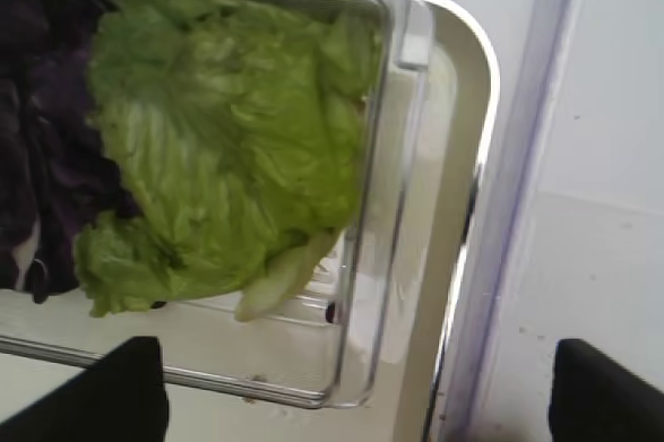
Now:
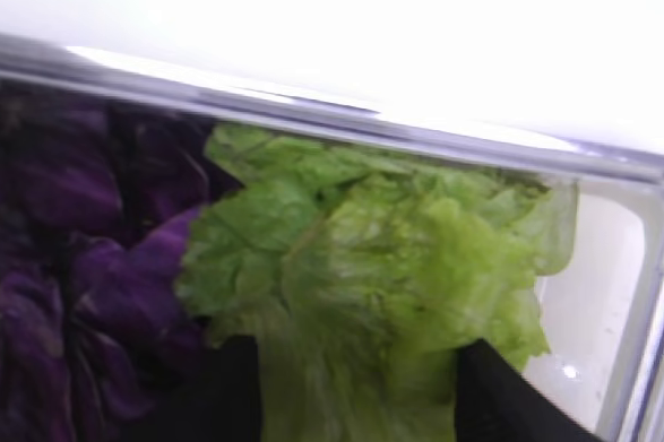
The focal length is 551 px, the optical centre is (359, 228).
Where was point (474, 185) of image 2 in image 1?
[291, 18]
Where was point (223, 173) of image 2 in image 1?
[115, 6]
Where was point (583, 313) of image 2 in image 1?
[407, 136]
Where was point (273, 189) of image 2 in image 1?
[144, 14]
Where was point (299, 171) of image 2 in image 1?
[169, 7]
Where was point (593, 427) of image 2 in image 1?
[421, 228]
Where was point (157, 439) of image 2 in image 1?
on the gripper
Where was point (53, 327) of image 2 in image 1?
[14, 116]
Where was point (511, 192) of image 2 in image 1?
[317, 22]
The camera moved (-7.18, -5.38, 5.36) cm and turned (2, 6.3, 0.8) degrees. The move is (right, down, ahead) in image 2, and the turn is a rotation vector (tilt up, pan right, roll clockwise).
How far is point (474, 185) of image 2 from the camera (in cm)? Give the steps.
Match in image 1: (291, 18)
Lens distortion: small
Without the rotation = (291, 18) rotated by (-2, -6.3, -0.8) degrees = (227, 37)
Disparity in x = 227 - 474 = -247 px
Pixels from centre = 227 - 359 = -132 px
Depth = (focal length * move right - pixels from centre * move ahead) / disparity = (551 * (-7.18) - (-132) * 5.36) / (-247) = (-3956.18 - (-707.52)) / (-247) = -3248.66 / (-247) = 13.2 cm
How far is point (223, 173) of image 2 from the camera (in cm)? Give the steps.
Match in image 1: (115, 6)
Lens distortion: small
Without the rotation = (115, 6) rotated by (-2, -6.3, -0.8) degrees = (39, 20)
Disparity in x = 39 - 223 = -184 px
Pixels from centre = 39 - 359 = -320 px
Depth = (focal length * move right - pixels from centre * move ahead) / disparity = (551 * (-7.18) - (-320) * 5.36) / (-184) = (-3956.18 - (-1715.2)) / (-184) = -2240.98 / (-184) = 12.2 cm
